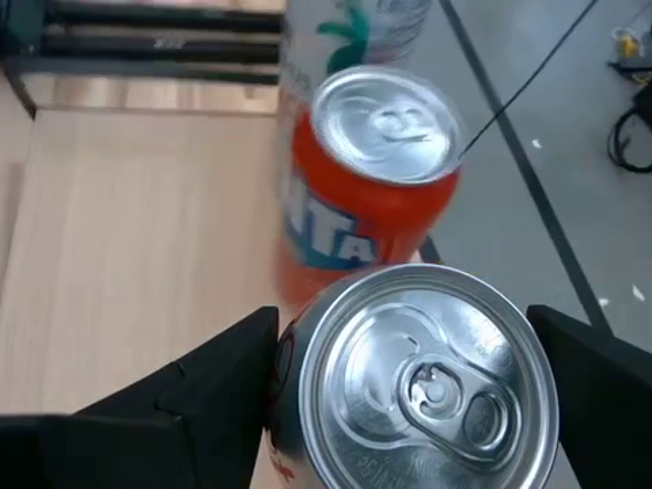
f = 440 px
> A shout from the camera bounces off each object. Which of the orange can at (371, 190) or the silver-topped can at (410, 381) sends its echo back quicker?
The silver-topped can
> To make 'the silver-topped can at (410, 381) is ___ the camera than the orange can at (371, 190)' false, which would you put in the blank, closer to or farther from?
Farther from
